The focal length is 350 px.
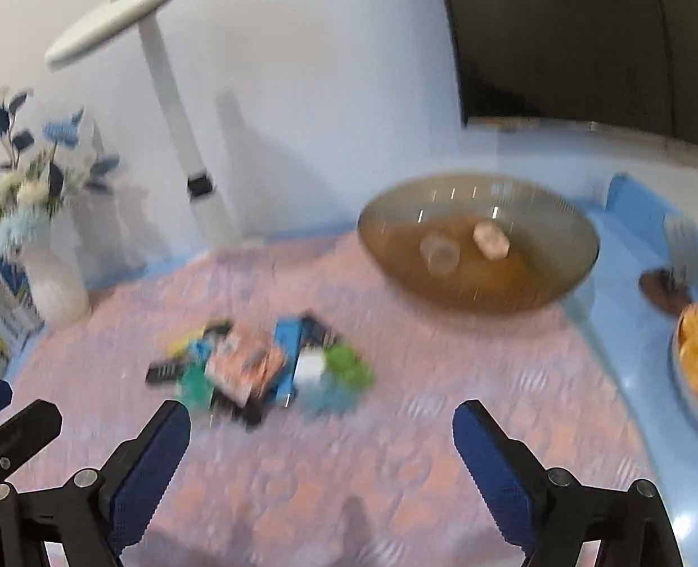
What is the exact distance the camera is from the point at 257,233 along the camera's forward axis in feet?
1.83

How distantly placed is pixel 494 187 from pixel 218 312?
397 millimetres

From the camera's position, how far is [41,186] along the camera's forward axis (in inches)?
12.75

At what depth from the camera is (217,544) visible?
7.17 inches

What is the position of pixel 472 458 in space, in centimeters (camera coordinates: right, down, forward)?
(3.8, 5.1, 9.0)

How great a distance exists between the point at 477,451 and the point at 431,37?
0.50m

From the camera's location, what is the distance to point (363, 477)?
22.1 centimetres

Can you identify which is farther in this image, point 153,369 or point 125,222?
point 125,222

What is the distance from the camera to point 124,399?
11.95 inches

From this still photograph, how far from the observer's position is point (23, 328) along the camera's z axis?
0.43 meters

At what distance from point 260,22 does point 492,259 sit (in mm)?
438

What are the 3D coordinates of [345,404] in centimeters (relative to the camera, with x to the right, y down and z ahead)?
(-0.2, 9.8, 27.0)

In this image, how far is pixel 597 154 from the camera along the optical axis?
0.49 m

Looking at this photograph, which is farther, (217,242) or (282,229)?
(282,229)

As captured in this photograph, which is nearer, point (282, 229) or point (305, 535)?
point (305, 535)

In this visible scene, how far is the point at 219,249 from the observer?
469mm

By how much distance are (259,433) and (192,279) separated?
26.4cm

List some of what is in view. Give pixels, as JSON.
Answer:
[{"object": "amber glass bowl", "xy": [477, 259]}]
